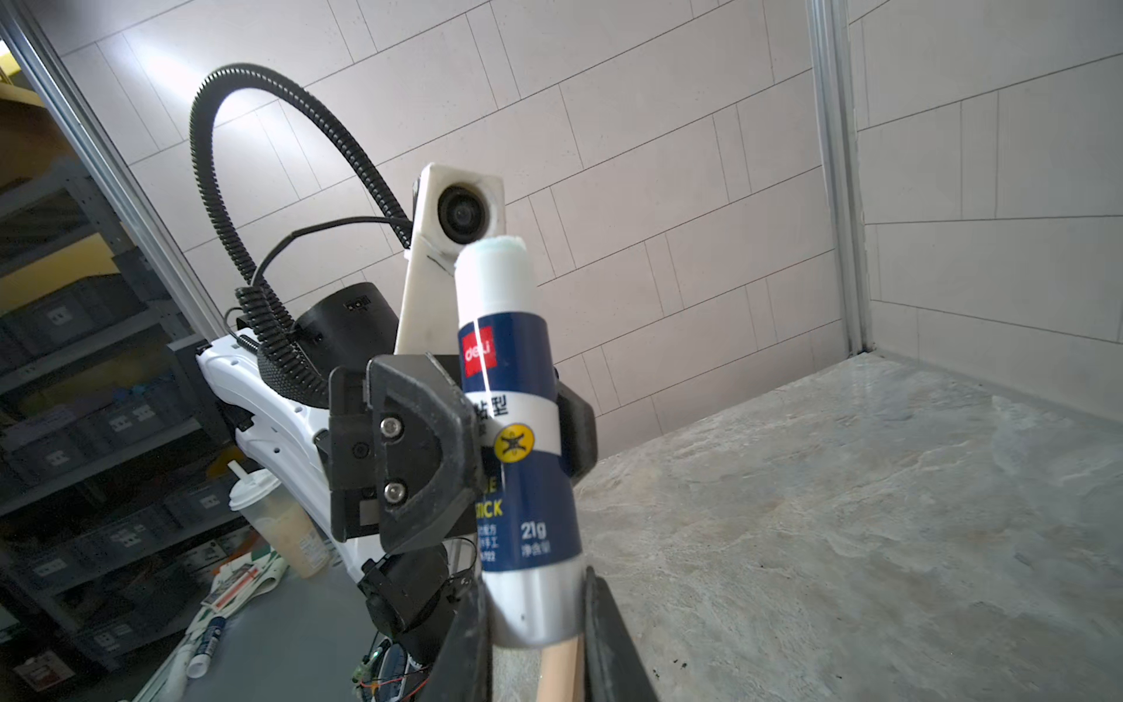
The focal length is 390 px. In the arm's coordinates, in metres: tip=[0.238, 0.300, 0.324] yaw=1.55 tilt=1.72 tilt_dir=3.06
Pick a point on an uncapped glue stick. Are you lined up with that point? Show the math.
Uncapped glue stick: pixel (509, 340)
Going straight down, the gripper lands at: (536, 604)
Offset right in the picture ≈ 0.013 m (measured parallel to the ground, though from here the point appears left of the landing spot)
Offset up in the picture ≈ 0.020 m
Picture right, in the arm's axes = (cos(yaw), sin(yaw)) = (cos(1.55), sin(1.55)) = (0.021, 1.000)
Picture up, in the arm's axes = (-sin(yaw), cos(yaw)) = (-1.000, 0.021)
Move = offset right * picture right + offset up * picture up = 0.013 * (0.021, 1.000) + 0.020 * (-1.000, 0.021) = (-0.020, 0.013) m
Goal = tip + move = (0.238, 0.300) + (-0.020, 0.013) = (0.218, 0.313) m
Distance to move = sqrt((-0.020)^2 + 0.013^2) = 0.024 m
Lined up (within 0.02 m)? 0.024 >= 0.02, so no
